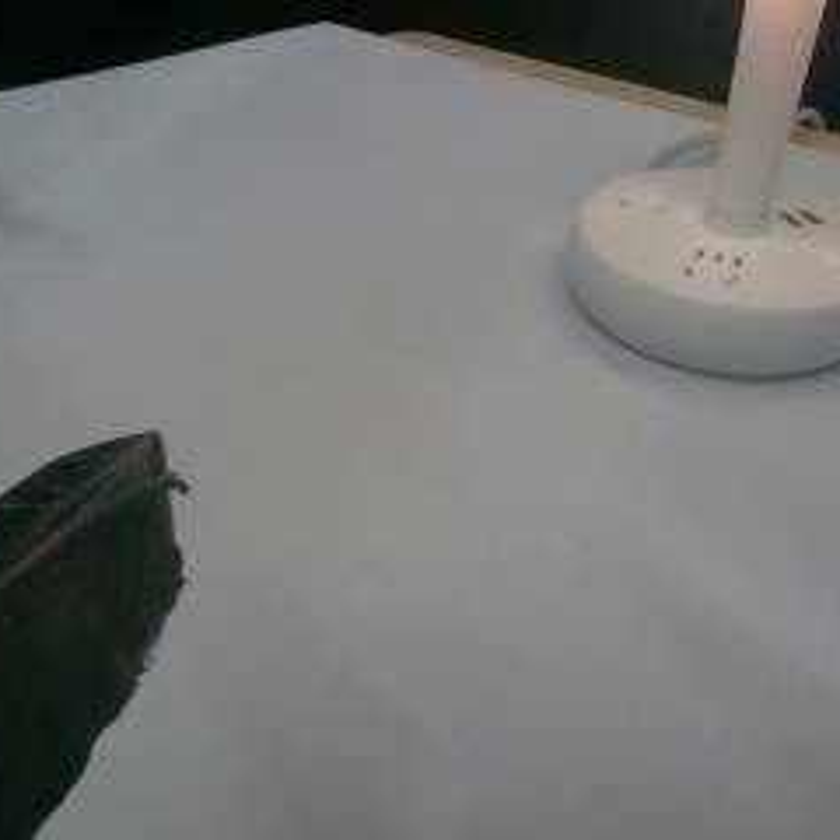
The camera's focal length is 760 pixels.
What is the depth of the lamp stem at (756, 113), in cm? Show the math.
Real span ≈ 2.0 cm
Edge pixels: (729, 107), (790, 122)
Apparent span = √((790 − 729)² + (122 − 107)²) = 63 px
Distance from the camera = focal length × real span / apparent span = 760 × 2.0 / 63 = 24.1 cm
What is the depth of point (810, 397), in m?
0.246
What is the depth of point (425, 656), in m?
0.174
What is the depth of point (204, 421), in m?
0.238
